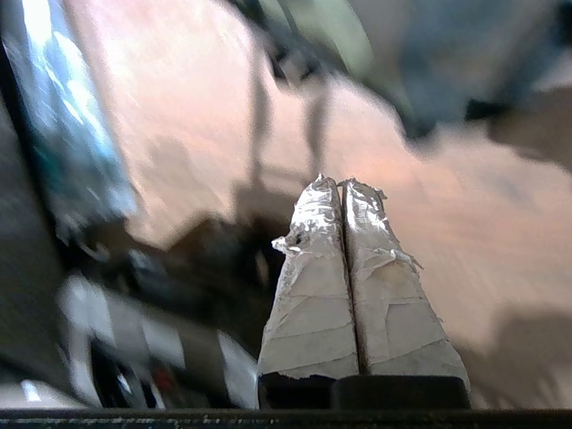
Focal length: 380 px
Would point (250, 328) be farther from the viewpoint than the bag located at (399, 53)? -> yes
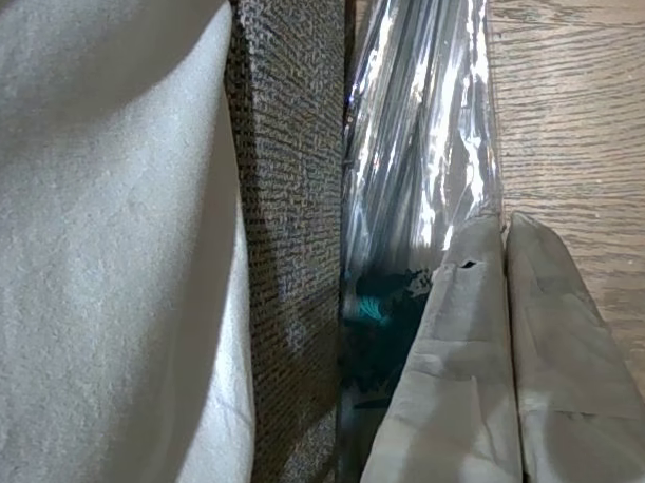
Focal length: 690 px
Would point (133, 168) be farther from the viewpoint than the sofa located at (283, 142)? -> no
